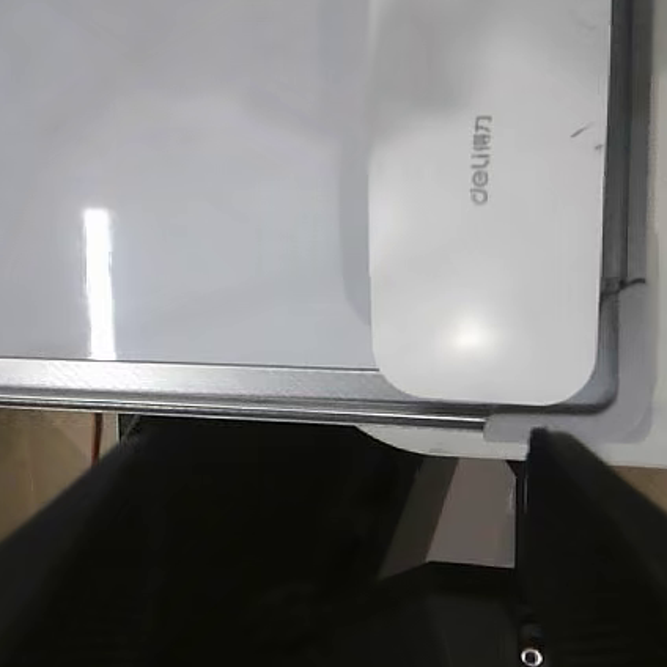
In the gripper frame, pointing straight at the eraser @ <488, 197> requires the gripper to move up.
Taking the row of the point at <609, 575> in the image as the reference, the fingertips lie above it.
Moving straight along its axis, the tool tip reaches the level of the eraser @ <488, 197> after 95 millimetres.
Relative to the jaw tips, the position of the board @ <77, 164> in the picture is higher.
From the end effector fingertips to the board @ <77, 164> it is 191 millimetres.
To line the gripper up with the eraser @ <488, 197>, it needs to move 41 millimetres to the right.
